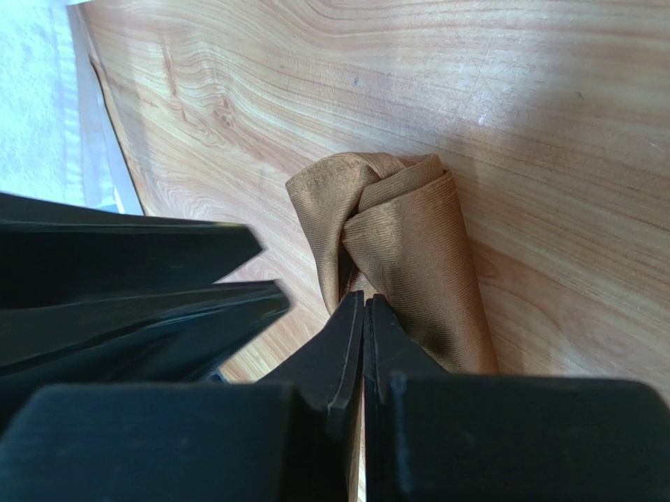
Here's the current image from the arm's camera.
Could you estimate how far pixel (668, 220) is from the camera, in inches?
It's about 3.7 inches away.

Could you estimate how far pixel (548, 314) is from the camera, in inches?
5.0 inches or so.

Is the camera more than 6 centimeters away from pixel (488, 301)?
yes

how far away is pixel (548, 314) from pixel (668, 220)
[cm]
About 4.3 centimeters.

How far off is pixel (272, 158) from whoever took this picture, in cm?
Around 23.8 centimeters.

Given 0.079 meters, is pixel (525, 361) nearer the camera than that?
no

